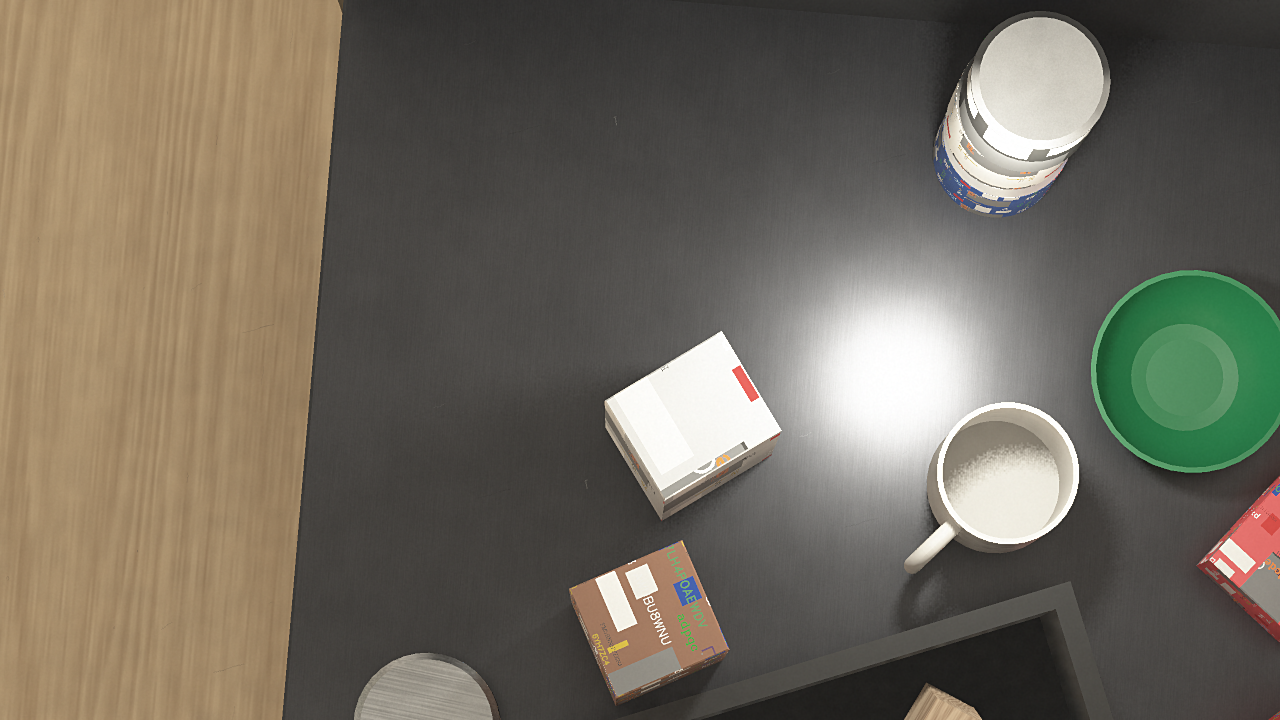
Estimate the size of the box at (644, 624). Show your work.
Real span ~ 6.9 cm
Edges: (591, 648), (706, 598)
Span in the image = sqrt((706 - 591)**2 + (648 - 598)**2) = 125 px
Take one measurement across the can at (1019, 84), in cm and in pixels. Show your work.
Real span ~ 7.2 cm
Edges: (973, 61), (1095, 122)
Span in the image = sqrt((1095 - 973)**2 + (122 - 61)**2) = 136 px
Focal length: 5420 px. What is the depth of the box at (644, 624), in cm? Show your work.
Depth = focal length * real span / span in the image = 5420 * 6.9 / 125 = 299.2 cm
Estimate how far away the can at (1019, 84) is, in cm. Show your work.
Depth = focal length * real span / span in the image = 5420 * 7.2 / 136 = 286.9 cm
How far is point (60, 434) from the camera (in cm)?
408.8
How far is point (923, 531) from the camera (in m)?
3.180
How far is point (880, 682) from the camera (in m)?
3.170
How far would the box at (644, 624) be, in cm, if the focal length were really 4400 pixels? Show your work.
Depth = focal length * real span / span in the image = 4400 * 6.9 / 125 = 242.9 cm
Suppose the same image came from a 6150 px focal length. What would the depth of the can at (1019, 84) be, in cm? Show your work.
Depth = focal length * real span / span in the image = 6150 * 7.2 / 136 = 325.6 cm
